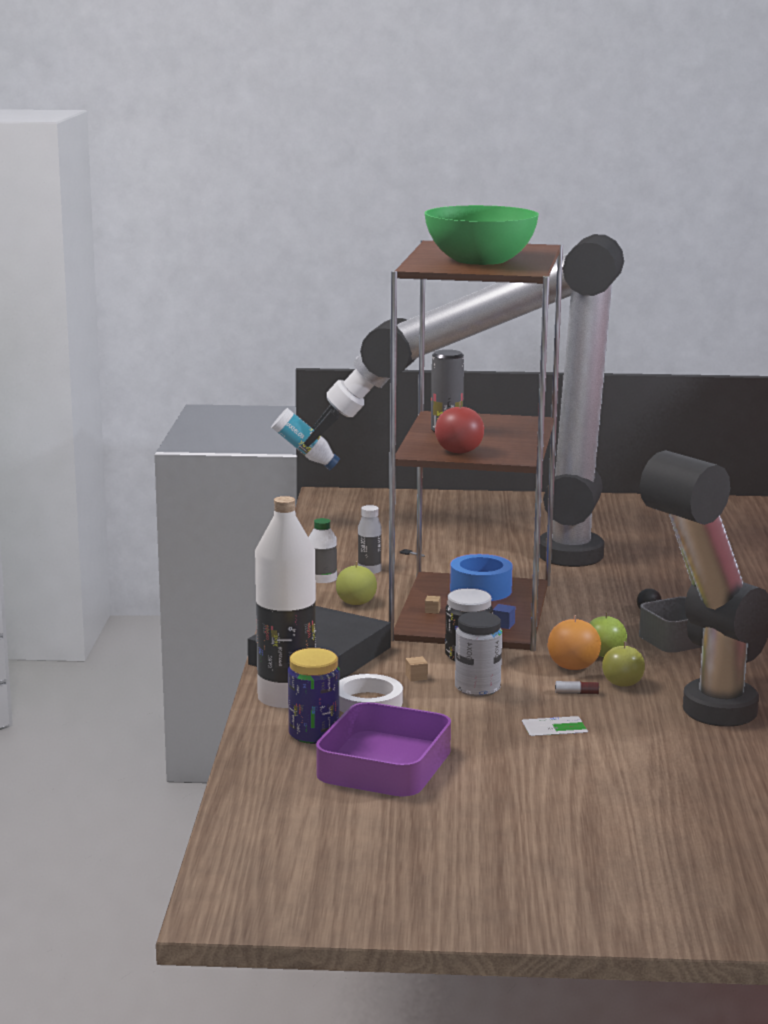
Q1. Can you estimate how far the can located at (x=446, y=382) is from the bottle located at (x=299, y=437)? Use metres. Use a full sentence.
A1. The distance separating the bottle located at (x=299, y=437) and the can located at (x=446, y=382) is roughly 0.51 m.

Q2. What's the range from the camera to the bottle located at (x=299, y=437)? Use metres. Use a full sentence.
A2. The camera sees the bottle located at (x=299, y=437) at a depth of 3.24 m.

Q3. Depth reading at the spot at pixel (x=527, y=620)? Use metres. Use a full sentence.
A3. The camera sees the spot at pixel (x=527, y=620) at a depth of 2.86 m.

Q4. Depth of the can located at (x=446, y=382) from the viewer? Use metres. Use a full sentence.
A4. Seen from the camera, the can located at (x=446, y=382) lies at a depth of 2.81 m.

